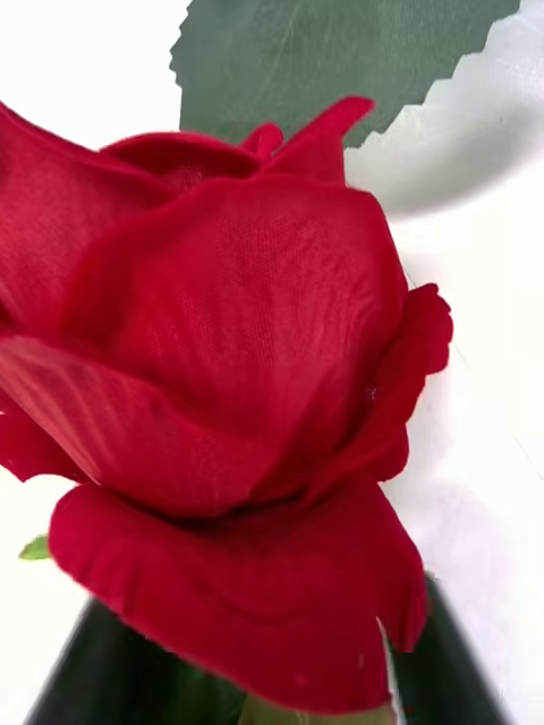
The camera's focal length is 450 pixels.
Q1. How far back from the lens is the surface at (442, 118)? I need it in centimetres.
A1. 12.1 cm

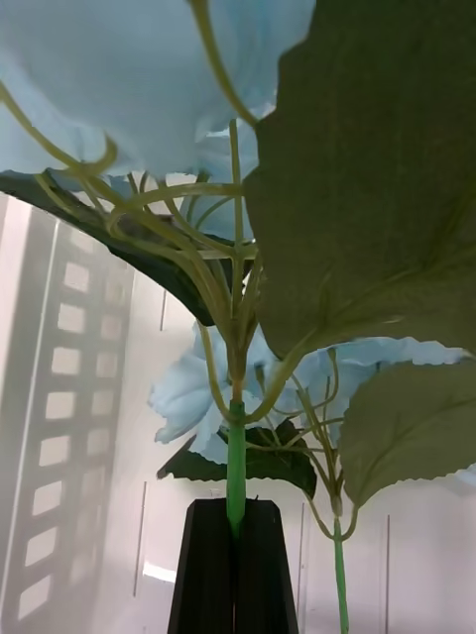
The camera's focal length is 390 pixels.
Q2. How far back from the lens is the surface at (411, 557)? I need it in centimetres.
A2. 22.9 cm

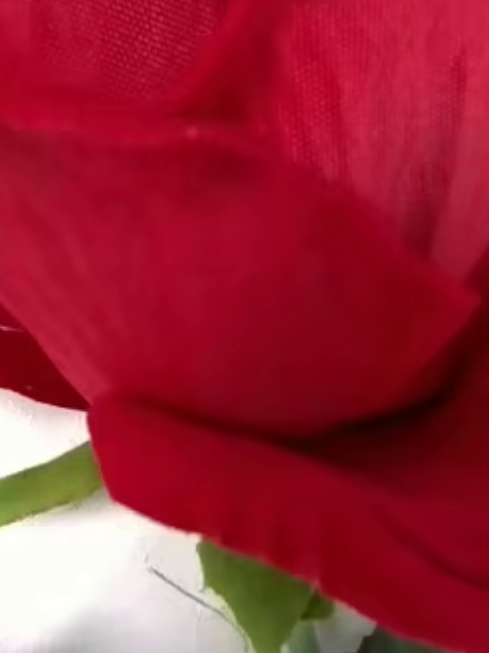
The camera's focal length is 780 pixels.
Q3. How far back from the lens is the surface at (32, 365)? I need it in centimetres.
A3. 9.8 cm

